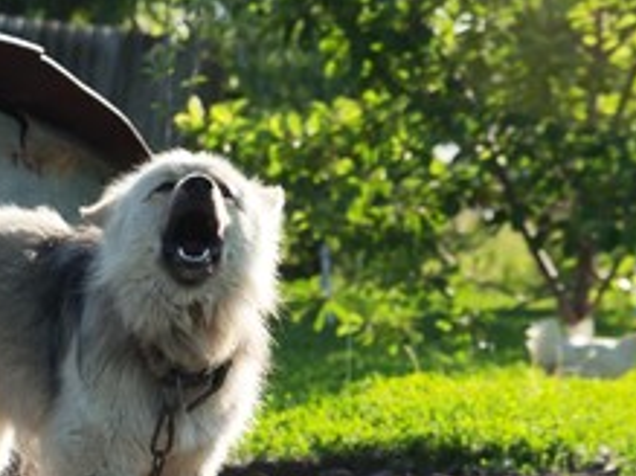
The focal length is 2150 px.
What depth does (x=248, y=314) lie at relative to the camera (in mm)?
6629

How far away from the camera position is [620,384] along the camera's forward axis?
46.6 ft

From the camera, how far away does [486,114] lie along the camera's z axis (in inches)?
552

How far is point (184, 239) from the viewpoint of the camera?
6.36 metres

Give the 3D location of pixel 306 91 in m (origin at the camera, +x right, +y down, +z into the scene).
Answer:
(-0.10, -1.30, 19.18)

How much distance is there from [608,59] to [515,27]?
0.69 m

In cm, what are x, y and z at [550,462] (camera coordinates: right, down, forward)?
(119, 116, 1103)

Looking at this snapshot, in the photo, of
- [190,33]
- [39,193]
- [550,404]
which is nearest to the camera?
[39,193]

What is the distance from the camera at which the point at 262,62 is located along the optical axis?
1898 centimetres

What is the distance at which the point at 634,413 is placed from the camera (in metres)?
12.5

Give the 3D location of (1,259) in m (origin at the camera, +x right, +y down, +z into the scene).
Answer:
(-1.05, 0.07, 7.14)

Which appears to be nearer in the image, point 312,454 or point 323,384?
point 312,454

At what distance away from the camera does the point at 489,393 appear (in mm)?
13021

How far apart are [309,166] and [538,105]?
60.8 inches

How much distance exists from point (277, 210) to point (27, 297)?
89 cm

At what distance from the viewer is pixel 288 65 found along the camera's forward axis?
1934 centimetres

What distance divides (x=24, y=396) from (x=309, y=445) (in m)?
4.47

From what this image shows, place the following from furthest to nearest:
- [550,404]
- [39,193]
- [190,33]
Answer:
[190,33]
[550,404]
[39,193]

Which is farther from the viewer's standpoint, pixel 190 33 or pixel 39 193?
pixel 190 33

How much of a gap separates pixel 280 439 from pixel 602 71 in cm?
424

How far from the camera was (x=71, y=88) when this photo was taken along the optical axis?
9569 millimetres

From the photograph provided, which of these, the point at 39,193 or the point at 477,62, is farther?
the point at 477,62

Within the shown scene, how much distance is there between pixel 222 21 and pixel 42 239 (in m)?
11.3
